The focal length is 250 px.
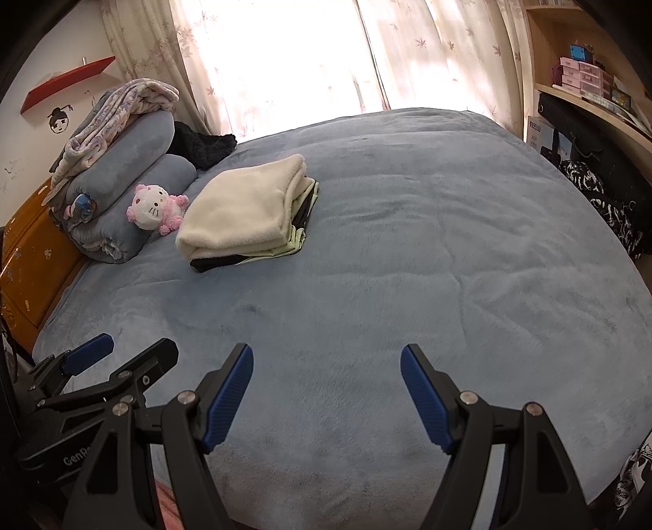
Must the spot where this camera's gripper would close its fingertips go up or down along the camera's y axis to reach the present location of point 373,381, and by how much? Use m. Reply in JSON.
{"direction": "down", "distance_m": 0.087}

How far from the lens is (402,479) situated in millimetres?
197

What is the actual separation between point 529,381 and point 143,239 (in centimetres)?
104.4

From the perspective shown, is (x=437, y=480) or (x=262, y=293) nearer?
(x=437, y=480)

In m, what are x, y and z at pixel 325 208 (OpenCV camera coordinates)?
(-0.004, -0.166, 0.559)

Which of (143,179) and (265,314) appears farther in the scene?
(143,179)

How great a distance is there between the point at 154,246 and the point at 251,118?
92.1 cm

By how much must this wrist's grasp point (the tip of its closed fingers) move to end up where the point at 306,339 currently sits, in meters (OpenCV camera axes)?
(-0.031, 0.047, 0.224)

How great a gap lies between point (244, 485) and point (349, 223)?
487 millimetres

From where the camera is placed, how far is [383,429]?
0.24 metres

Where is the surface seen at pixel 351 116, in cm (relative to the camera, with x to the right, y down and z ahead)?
(12.5, -83.3, 107.2)

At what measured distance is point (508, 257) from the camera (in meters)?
0.35

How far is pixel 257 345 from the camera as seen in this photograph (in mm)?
364

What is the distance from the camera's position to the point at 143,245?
2.308ft

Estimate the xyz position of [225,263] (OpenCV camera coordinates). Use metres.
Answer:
(-0.220, -0.037, 0.515)

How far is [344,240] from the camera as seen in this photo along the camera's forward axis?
0.47 m

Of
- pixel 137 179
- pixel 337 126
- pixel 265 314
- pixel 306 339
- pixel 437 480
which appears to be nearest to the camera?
pixel 437 480

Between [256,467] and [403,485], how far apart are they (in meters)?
0.17

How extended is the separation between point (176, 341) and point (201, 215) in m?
0.29

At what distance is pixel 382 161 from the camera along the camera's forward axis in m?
0.66

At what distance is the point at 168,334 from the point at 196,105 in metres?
1.32

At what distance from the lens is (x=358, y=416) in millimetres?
262

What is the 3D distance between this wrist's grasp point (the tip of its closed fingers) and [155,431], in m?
0.09

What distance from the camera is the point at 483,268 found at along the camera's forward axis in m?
0.35

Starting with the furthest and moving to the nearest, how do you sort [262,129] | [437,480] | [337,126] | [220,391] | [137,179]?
[262,129] → [337,126] → [137,179] → [437,480] → [220,391]

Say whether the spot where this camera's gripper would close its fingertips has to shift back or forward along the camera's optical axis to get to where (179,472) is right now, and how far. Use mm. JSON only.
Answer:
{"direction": "back", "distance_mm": 85}

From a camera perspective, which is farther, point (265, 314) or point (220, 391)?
point (265, 314)
